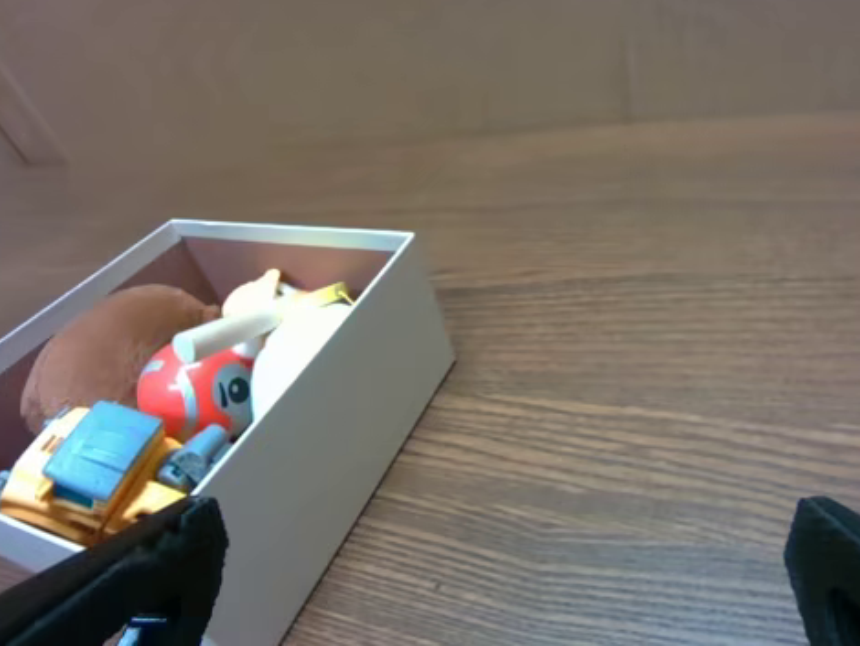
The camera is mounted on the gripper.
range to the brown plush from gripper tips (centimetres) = 29.6
